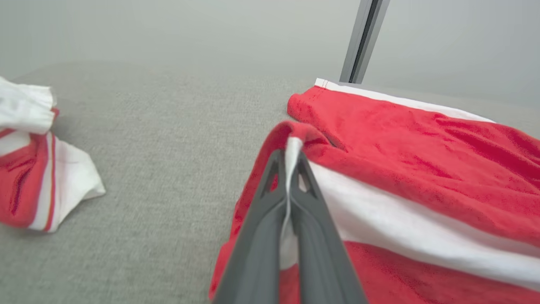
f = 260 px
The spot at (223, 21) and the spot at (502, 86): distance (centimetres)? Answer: Approximately 82.7 centimetres.
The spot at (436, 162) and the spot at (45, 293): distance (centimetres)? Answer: Approximately 29.6 centimetres.
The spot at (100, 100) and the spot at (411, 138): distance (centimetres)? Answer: Approximately 34.3 centimetres.
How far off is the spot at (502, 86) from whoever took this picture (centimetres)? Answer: Depth: 70.9 centimetres.
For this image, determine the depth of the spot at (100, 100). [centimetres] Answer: Roughly 30.5 centimetres.
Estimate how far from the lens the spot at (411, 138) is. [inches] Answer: Close to 10.2 inches.
